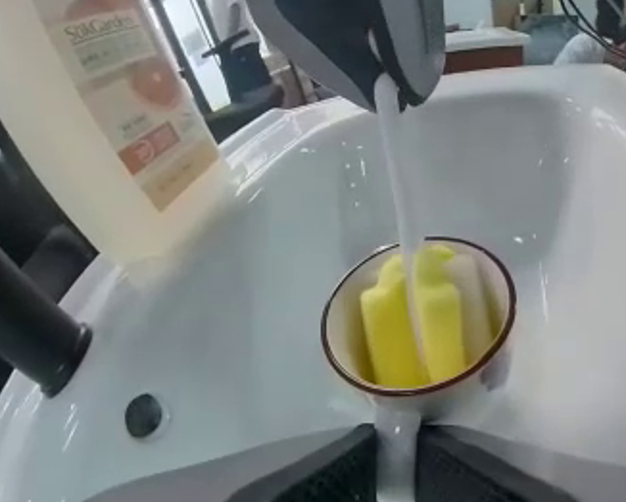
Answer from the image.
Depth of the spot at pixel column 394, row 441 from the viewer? 3.5 in.
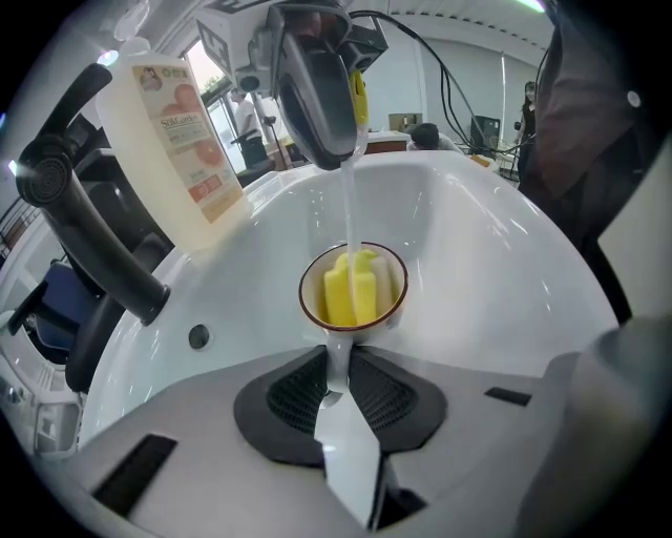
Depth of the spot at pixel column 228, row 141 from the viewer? 118.2 in.
